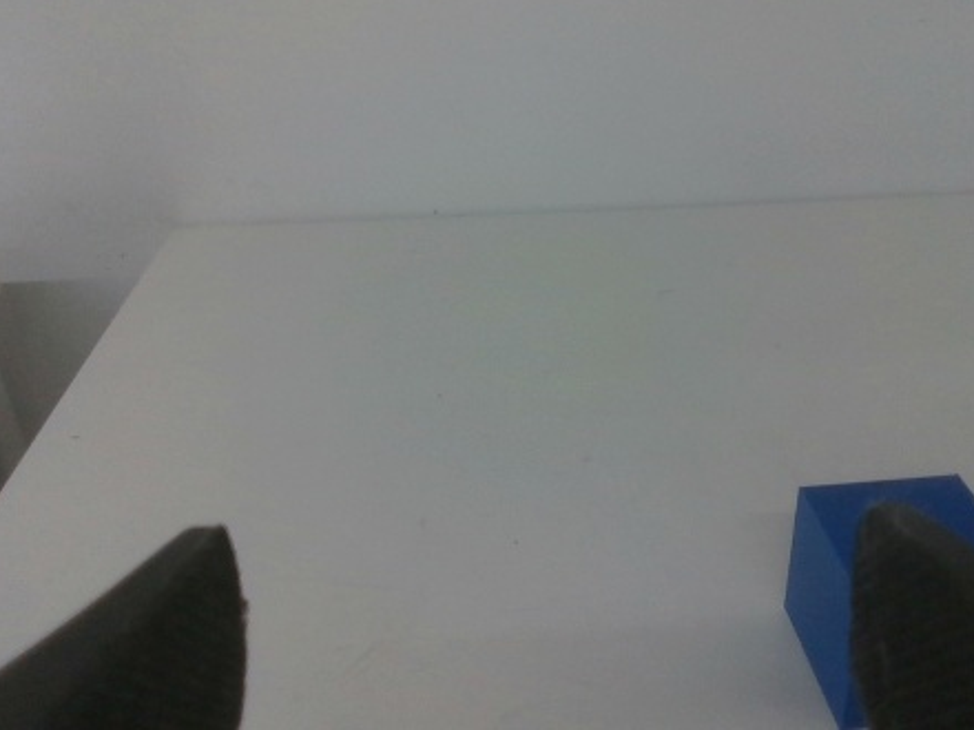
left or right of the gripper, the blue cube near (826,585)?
My answer: right.
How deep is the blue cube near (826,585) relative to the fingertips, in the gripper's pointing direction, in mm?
149 mm along the approach axis.
